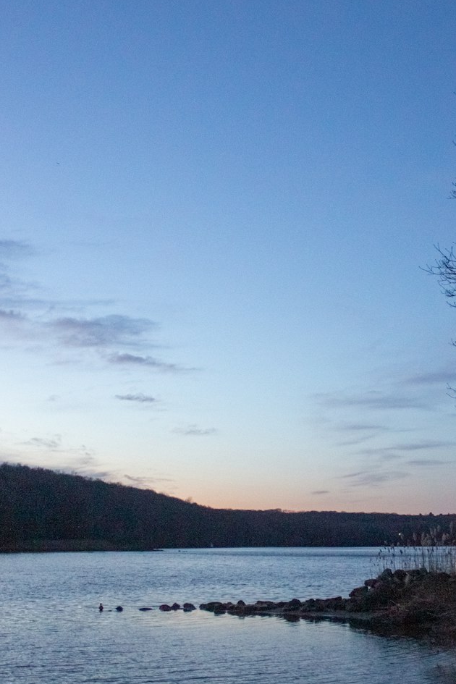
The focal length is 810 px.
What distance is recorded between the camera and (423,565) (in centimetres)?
3664

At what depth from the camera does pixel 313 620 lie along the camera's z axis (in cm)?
3095

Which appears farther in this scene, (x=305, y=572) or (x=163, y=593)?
(x=305, y=572)

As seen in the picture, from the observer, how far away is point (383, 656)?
20811 millimetres

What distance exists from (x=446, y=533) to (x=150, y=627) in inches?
654

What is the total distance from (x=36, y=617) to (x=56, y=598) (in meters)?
9.23

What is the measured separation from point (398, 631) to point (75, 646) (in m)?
10.3

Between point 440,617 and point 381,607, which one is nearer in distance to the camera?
point 440,617

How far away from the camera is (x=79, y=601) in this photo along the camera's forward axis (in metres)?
40.2

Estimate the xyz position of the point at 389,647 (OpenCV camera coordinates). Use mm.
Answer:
(4592, 8677, 22444)

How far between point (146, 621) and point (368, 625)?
8937 millimetres

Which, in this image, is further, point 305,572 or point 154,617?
point 305,572

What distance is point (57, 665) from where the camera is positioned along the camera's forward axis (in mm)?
20106

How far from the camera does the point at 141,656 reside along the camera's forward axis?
859 inches

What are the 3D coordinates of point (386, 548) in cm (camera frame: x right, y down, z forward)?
(1013, 1322, 5079)

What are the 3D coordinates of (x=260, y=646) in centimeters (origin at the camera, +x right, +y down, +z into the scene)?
(96, 900, 2363)

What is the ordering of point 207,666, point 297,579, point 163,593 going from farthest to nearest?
point 297,579, point 163,593, point 207,666

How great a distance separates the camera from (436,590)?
27.8 meters

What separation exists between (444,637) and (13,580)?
3725 centimetres

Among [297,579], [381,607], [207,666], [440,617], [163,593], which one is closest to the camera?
[207,666]

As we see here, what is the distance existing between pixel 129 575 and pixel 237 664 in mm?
46676

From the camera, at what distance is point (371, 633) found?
25862mm

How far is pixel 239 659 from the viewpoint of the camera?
20822mm
